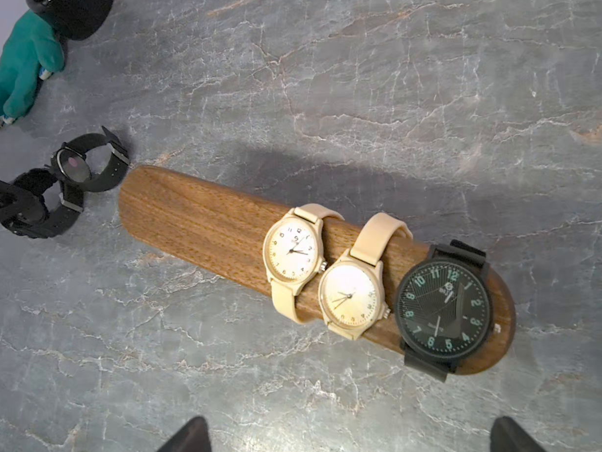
(1) Would a person facing the camera need to reach to their right to get the long brown wooden stand at (199, 220)?
1. no 2. yes
Solution: 2
(2) If a push sent the beige watch at (294, 257) sliding toward the round black rubber-strapped watch at (444, 300), which direction would it head from the camera's viewpoint, right or left?
1. right 2. left
Solution: 1
(3) Suppose wrapping paper unrolled sideways across the frame reached the beige watch at (294, 257) first and the round black rubber-strapped watch at (444, 300) second. Which edge, left or right, did it start at?
1. left 2. right
Solution: 1
(4) The long brown wooden stand at (199, 220) gets reached by a sideways scan starting at the image centre if the scan goes which way, left or right?
1. left 2. right
Solution: 1
